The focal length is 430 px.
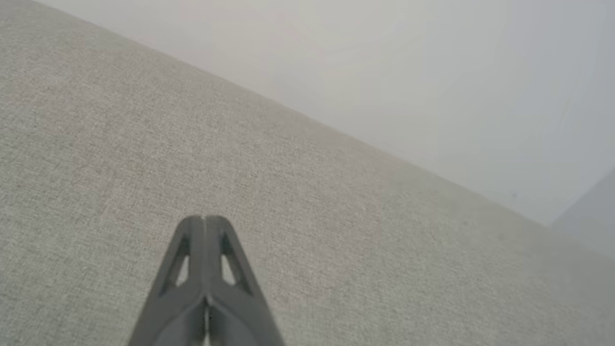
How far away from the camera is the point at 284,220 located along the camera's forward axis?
0.958 ft

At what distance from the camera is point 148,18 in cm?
60.4

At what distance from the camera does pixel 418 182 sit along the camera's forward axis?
1.543 ft

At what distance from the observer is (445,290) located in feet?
1.06

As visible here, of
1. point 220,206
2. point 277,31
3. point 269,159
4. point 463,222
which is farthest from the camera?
point 277,31

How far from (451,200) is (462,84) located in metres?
0.30

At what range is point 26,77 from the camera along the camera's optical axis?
0.919 ft

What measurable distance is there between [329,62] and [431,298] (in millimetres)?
442

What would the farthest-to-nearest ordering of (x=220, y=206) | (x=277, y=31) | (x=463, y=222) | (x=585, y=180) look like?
(x=585, y=180) > (x=277, y=31) > (x=463, y=222) > (x=220, y=206)

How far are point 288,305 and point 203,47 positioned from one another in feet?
1.63

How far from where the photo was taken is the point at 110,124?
0.924 feet

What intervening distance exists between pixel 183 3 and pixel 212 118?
0.33 m

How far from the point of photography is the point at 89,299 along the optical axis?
180mm

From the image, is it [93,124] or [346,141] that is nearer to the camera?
[93,124]

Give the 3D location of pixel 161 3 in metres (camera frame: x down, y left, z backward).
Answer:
(-0.245, 0.206, -0.595)

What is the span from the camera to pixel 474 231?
429 millimetres

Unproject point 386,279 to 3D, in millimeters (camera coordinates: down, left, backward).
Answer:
(71, -51, -300)

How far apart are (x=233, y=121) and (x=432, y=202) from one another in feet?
0.67

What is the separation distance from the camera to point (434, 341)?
0.28m

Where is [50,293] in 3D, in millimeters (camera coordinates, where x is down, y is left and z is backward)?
(54, 113, -172)

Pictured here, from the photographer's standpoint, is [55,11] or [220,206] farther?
[55,11]

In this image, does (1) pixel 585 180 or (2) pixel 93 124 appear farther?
(1) pixel 585 180

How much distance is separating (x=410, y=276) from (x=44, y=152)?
0.25m
